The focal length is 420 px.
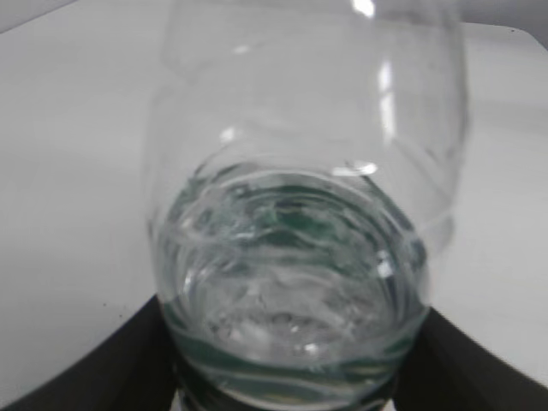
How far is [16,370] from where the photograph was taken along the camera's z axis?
163 millimetres

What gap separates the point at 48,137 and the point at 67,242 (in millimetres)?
110

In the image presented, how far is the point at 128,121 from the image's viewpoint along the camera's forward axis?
31.1 cm

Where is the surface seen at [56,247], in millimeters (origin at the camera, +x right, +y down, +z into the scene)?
(-107, 28, 208)

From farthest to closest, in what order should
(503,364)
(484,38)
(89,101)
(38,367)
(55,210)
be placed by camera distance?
(484,38) → (89,101) → (55,210) → (38,367) → (503,364)

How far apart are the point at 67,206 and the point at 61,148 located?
0.211ft

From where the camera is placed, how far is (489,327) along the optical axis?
0.184m

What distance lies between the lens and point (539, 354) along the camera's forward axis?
177 millimetres

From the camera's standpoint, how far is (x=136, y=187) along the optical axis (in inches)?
9.86

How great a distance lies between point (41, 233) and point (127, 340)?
6.08 inches

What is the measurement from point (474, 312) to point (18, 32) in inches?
19.00

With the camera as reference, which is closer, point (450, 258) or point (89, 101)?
point (450, 258)

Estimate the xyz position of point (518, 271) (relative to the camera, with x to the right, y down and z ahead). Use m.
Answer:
(0.121, 0.040, 0.211)

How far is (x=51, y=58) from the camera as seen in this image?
0.389 metres

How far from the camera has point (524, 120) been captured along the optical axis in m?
0.337

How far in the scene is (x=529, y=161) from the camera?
29.1 cm

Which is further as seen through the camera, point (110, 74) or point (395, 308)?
point (110, 74)

